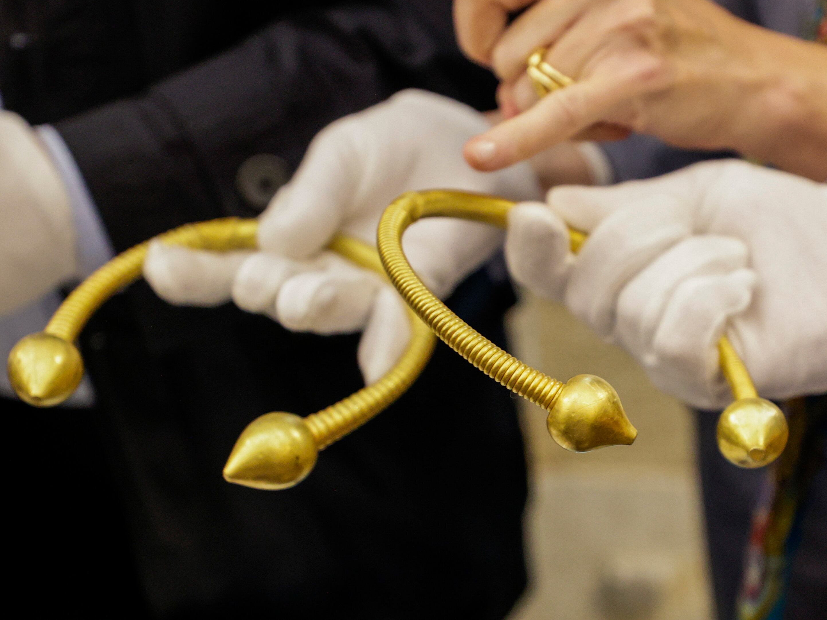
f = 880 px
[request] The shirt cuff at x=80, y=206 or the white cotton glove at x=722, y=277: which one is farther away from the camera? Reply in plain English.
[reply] The shirt cuff is deeper.
